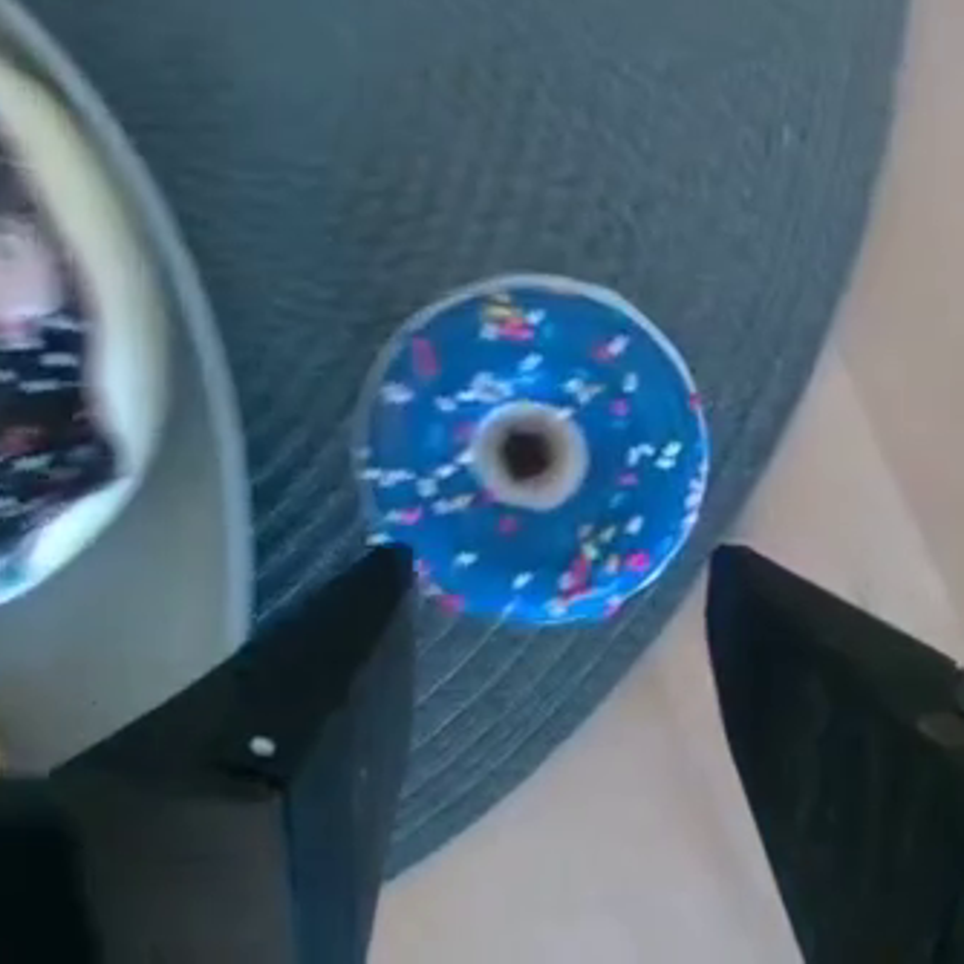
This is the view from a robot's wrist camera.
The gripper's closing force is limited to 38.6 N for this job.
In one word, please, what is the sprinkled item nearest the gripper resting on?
Placemat
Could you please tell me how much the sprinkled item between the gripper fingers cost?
I'm sorry, but I can't tell its price from a photo.
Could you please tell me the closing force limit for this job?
The closing force limit is 38.6 N.
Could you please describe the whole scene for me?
A blue ring-shaped donut with colourful sprinkles lies on a round, dark grey-blue placemat, with two black gripper fingers reaching in from below. On the left, part of a pale dish holds a dark-topped item with sprinkles. A light-coloured surface shows beyond the mat's edge.
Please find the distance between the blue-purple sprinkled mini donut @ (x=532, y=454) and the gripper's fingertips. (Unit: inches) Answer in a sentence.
The straight-line distance between the gripper tips and the blue-purple sprinkled mini donut @ (x=532, y=454) is 1.1 inches.
